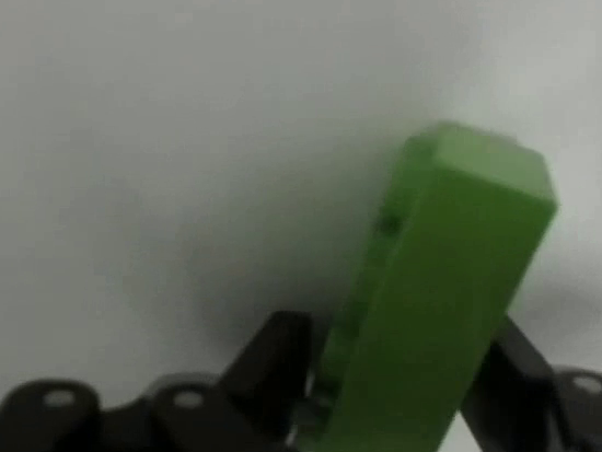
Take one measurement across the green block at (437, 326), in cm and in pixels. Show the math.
Real size ≈ 2.5 cm
Edges: (350, 285), (486, 350)
Apparent size = √((486 − 350)² + (350 − 285)²) = 151 px
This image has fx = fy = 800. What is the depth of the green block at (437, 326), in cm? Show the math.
Distance = focal length × real size / apparent size = 800 × 2.5 / 151 = 13.2 cm
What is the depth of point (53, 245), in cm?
13.1
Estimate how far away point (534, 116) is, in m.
0.141
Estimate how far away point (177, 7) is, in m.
0.118
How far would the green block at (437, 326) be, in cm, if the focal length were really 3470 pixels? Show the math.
Distance = focal length × real size / apparent size = 3470 × 2.5 / 151 = 57.5 cm
